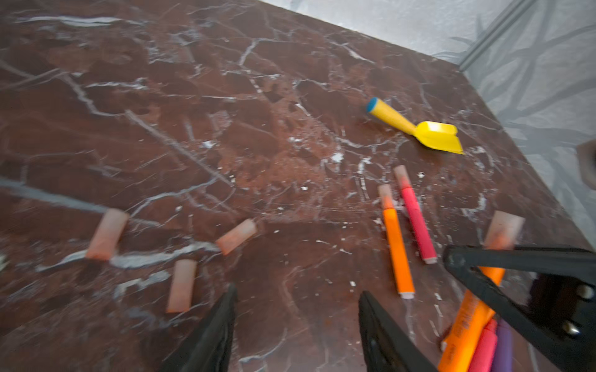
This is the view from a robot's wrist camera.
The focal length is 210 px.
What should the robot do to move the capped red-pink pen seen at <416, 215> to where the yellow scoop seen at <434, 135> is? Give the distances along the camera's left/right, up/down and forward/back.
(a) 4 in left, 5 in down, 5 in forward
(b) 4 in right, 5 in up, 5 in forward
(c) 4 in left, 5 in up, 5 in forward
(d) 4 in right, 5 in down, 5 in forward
(b)
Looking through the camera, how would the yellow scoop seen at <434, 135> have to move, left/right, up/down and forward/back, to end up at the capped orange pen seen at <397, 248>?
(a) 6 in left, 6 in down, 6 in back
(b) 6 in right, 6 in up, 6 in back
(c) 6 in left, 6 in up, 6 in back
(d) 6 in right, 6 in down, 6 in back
(a)
